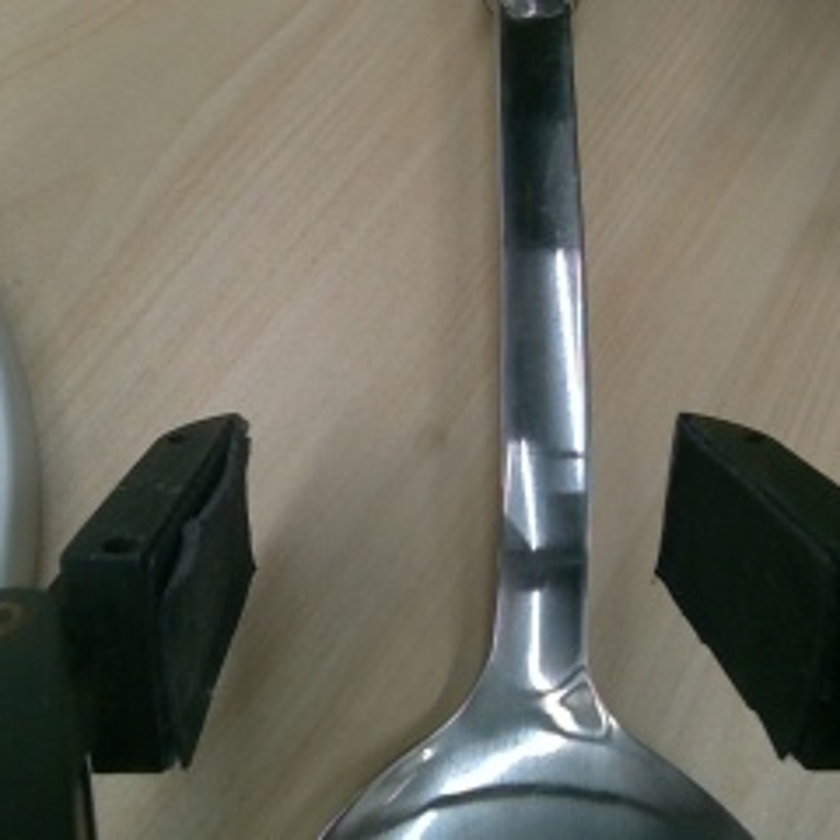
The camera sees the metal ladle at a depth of 126 millimetres.
